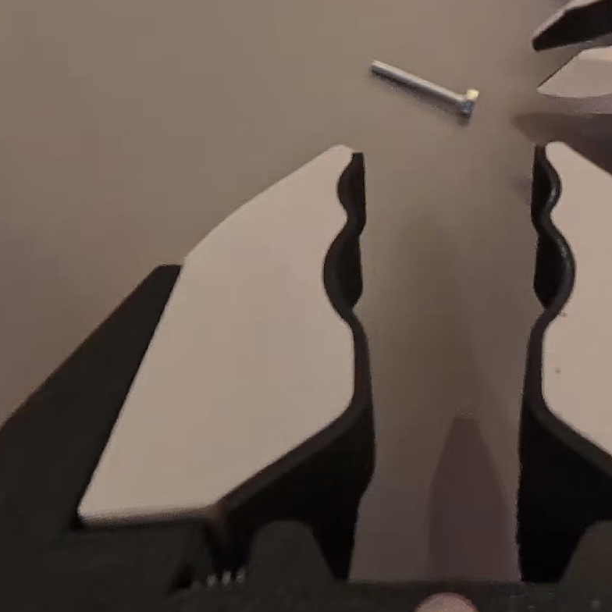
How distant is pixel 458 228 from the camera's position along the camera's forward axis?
8.40 inches

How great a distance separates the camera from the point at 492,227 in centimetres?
21.5

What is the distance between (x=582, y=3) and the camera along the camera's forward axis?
0.658 feet

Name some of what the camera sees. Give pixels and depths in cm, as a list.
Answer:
- grey worktop (112, 16): 24.4 cm

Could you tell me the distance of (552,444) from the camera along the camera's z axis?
6.9 centimetres

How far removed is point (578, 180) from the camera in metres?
0.10

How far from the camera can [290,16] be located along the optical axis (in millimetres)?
256

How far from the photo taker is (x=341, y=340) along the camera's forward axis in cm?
8.3
